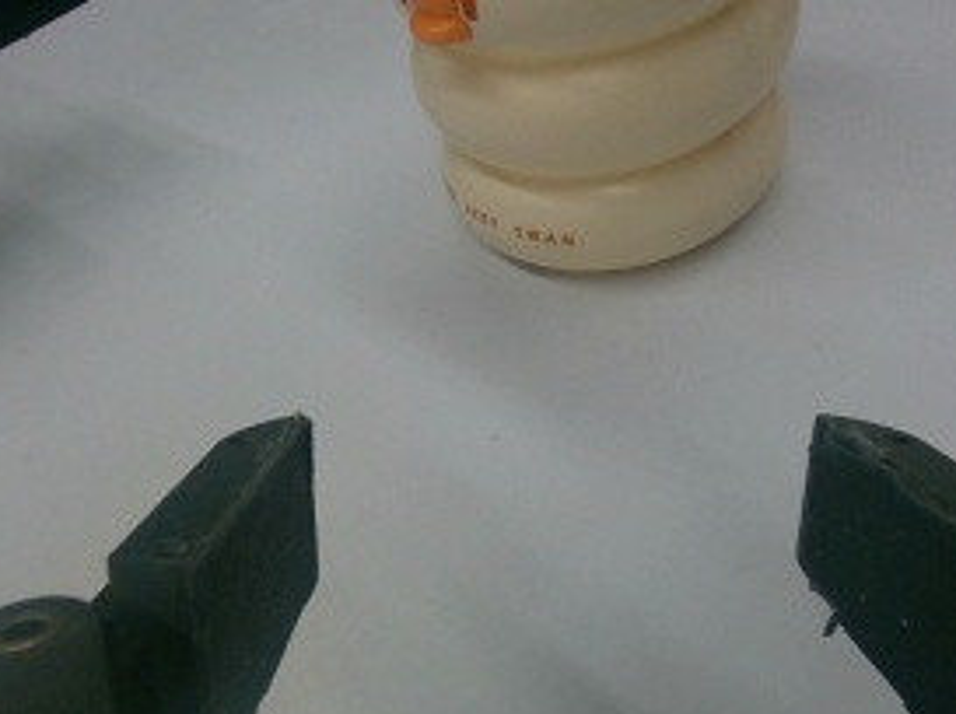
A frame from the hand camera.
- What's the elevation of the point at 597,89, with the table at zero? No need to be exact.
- It's 60 millimeters up.
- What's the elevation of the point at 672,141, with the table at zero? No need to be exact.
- It's 42 millimeters up.
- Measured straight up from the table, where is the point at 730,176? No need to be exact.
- Its height is 23 millimeters.
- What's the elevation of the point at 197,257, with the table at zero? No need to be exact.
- Its height is 0 millimeters.
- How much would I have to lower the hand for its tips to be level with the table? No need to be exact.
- The tips are 57 millimeters up.
